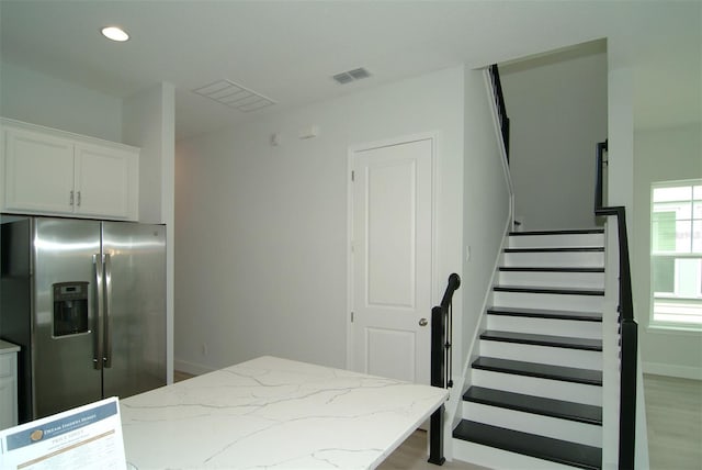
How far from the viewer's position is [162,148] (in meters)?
3.27

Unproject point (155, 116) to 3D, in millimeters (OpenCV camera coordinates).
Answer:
(-1665, -1003, 3336)

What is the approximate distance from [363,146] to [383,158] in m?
0.22

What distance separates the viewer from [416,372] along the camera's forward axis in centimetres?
309

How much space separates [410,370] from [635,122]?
3890 mm

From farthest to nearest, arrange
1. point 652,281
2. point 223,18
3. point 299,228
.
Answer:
point 652,281, point 299,228, point 223,18

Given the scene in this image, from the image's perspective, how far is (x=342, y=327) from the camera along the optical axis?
11.4ft

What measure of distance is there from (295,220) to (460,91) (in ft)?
6.09

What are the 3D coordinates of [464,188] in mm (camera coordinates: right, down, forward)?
(849, -349, 2936)

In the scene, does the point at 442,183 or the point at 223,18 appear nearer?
the point at 223,18

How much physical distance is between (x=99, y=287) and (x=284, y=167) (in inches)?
75.7

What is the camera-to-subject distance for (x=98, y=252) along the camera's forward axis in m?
2.67

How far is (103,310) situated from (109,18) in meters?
1.86

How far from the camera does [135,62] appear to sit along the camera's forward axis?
289 centimetres

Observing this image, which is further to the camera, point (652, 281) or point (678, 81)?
point (652, 281)

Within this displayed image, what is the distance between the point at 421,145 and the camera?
10.2 ft

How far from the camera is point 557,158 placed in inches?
209

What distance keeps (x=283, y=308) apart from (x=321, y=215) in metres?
1.00

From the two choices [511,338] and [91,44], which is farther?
[511,338]

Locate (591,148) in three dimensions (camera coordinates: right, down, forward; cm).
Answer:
(311, -111, 507)

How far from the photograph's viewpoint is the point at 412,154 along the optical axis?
313 centimetres

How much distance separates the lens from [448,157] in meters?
2.98

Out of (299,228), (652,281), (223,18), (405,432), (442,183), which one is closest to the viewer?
(405,432)
